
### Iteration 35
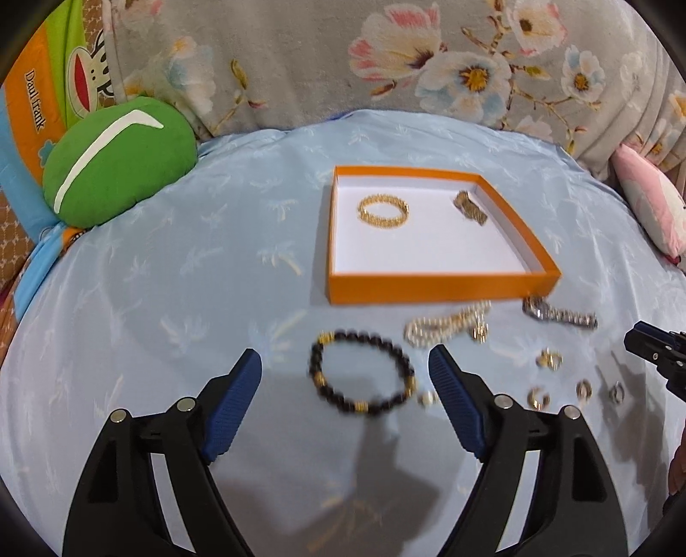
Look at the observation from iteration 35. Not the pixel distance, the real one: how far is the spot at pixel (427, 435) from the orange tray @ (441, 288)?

105 millimeters


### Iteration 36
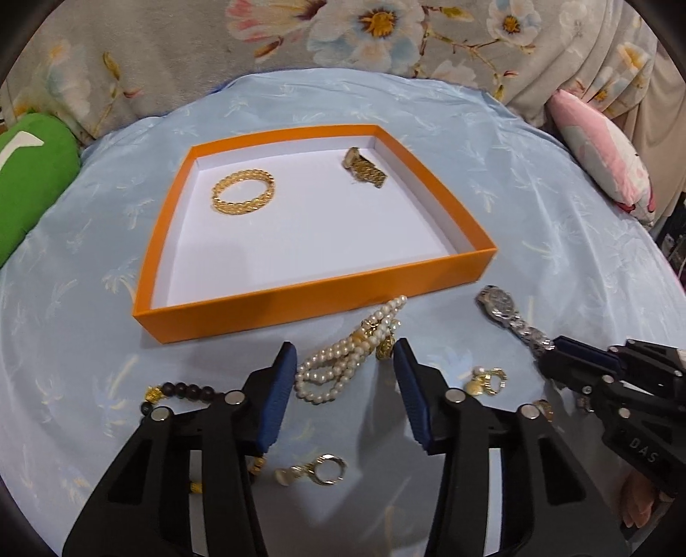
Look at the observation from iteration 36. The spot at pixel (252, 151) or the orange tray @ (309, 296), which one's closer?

the orange tray @ (309, 296)

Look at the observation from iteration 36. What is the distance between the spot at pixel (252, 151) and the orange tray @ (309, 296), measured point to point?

202 millimeters

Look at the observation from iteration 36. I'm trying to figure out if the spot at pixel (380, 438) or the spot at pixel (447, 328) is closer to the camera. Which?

the spot at pixel (380, 438)

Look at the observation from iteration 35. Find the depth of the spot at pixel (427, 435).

128 millimeters

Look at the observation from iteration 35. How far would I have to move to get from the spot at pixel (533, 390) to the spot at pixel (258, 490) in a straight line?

188 millimeters

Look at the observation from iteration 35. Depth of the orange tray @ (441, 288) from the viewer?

186 millimeters

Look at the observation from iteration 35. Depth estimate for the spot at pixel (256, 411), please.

140 millimeters

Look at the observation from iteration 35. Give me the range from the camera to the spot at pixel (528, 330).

176 millimeters

